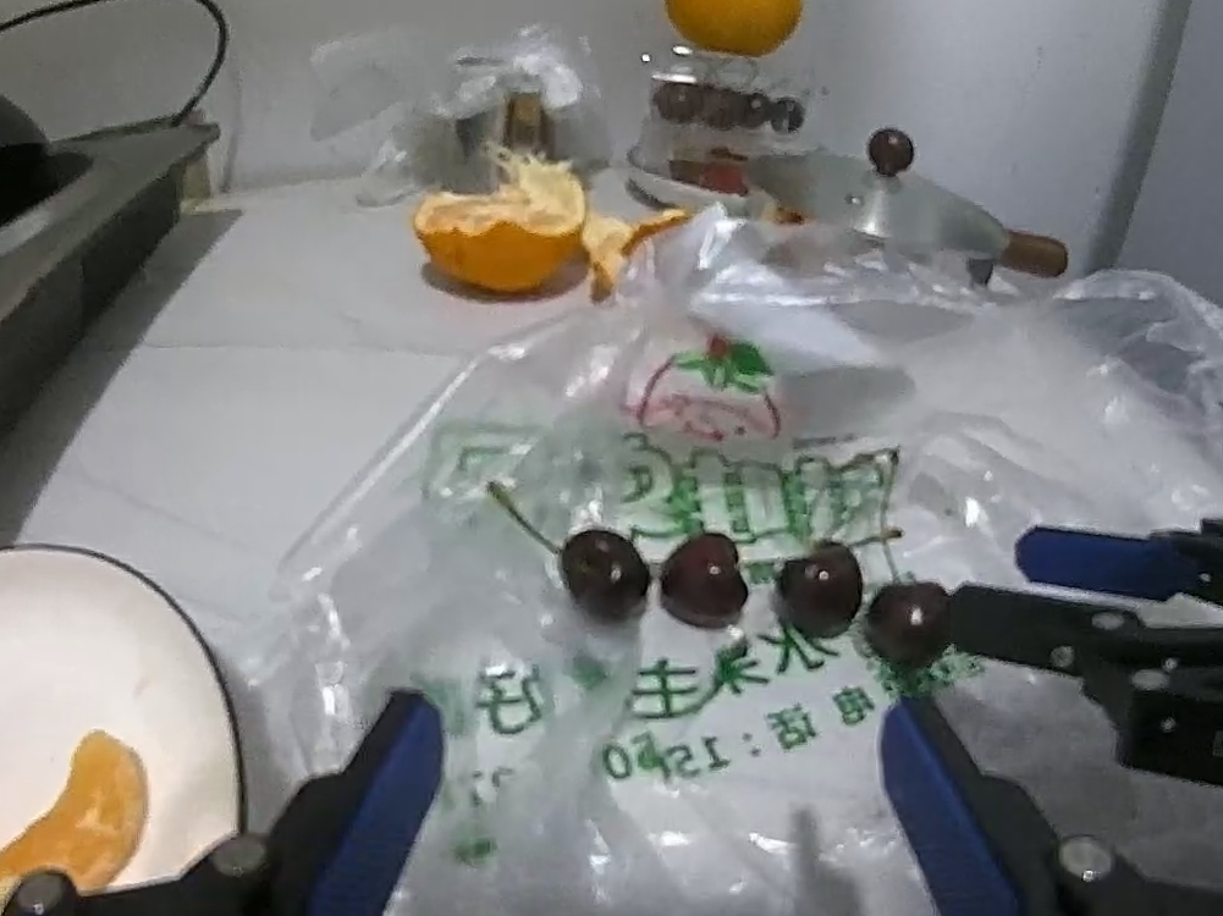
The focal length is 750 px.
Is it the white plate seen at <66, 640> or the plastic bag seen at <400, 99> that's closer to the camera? white plate
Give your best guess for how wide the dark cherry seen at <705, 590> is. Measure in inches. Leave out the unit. 1.0
